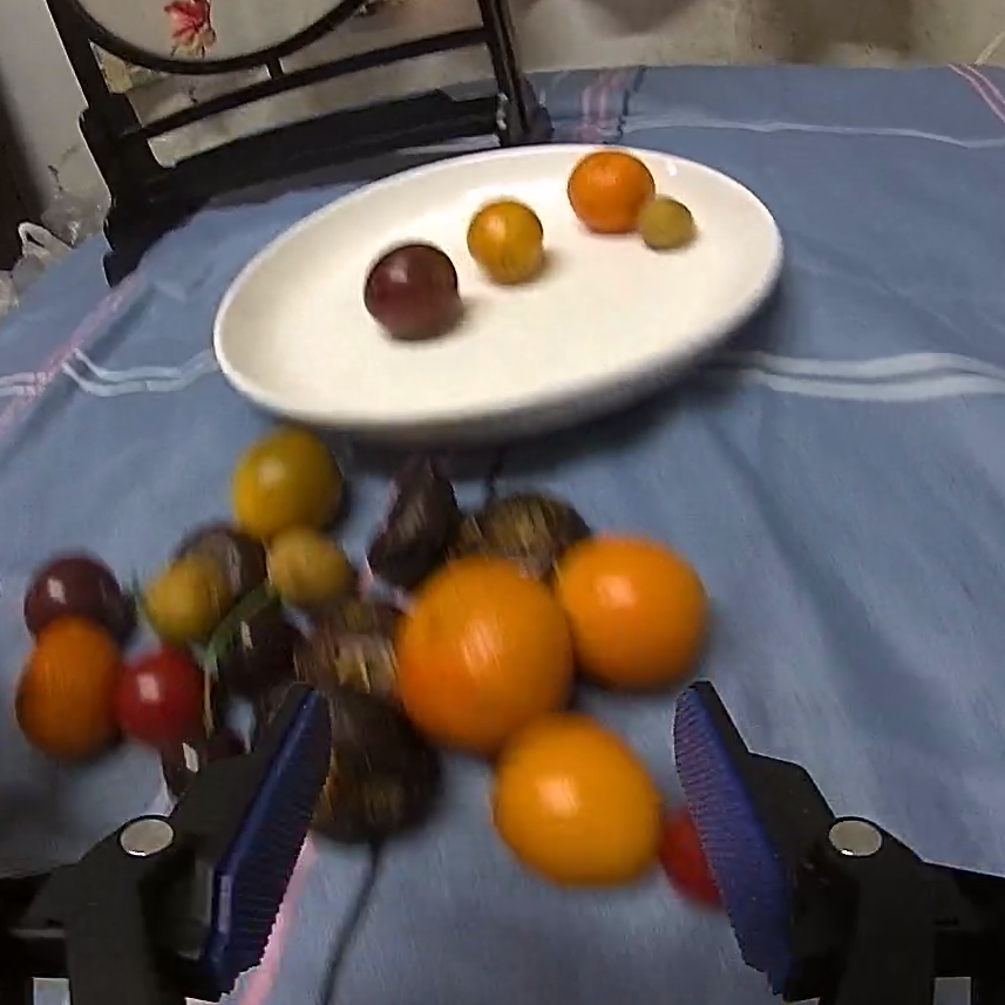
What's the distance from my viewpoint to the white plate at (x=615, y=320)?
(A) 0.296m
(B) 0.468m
A
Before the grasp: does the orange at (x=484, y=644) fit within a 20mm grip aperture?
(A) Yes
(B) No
B
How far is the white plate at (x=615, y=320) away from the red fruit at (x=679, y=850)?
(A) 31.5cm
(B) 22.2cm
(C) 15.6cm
B
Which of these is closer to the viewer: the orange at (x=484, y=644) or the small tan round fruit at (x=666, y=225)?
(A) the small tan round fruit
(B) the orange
B
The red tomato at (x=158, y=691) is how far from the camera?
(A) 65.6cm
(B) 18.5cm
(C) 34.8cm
B
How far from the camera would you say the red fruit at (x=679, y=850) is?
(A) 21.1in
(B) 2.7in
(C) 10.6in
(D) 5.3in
D
